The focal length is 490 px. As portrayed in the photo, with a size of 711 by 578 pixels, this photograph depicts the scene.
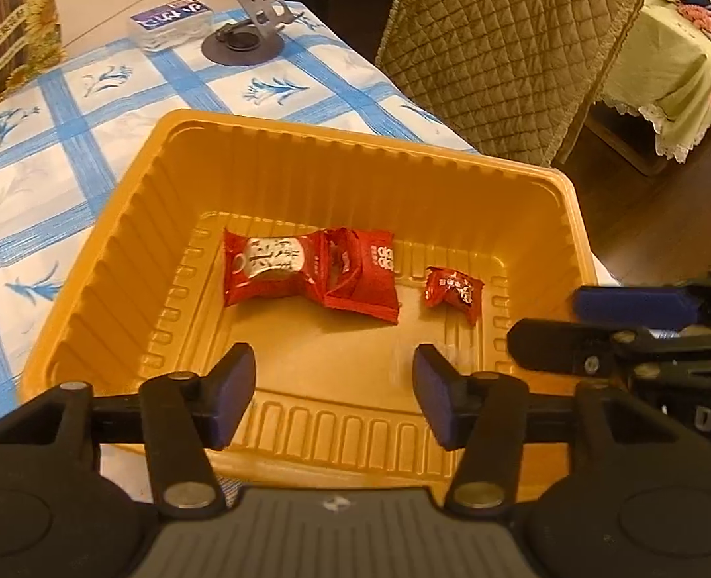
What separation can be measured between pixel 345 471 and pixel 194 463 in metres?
0.182

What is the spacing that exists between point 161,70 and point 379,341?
341 millimetres

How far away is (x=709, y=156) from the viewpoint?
1.845 meters

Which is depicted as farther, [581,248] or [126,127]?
[126,127]

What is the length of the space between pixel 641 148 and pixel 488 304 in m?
1.754

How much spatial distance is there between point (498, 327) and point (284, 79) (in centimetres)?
29.6

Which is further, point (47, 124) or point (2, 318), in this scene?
point (47, 124)

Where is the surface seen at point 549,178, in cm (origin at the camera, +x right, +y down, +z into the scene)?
(12.5, -6.9, 29.5)

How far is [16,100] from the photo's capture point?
14.84 inches

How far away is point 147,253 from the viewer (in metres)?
0.264

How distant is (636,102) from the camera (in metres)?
1.492

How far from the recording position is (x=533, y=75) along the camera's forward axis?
0.693 m

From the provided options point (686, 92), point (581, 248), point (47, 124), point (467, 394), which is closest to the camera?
point (467, 394)

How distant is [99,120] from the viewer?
1.217ft

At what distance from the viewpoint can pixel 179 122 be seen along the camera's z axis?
0.284m

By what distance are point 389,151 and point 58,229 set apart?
0.235m

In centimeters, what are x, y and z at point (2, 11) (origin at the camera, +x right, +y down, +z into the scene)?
(-32.7, -24.7, 31.5)

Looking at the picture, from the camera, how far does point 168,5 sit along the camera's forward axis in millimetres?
444

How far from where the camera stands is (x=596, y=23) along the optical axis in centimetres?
57.3

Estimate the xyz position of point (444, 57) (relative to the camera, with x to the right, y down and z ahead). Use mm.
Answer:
(161, -403, 794)

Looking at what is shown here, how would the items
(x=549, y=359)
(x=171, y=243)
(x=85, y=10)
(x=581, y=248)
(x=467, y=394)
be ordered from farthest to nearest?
1. (x=85, y=10)
2. (x=171, y=243)
3. (x=581, y=248)
4. (x=549, y=359)
5. (x=467, y=394)

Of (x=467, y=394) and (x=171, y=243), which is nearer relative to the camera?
(x=467, y=394)

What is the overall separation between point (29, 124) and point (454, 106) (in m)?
0.702
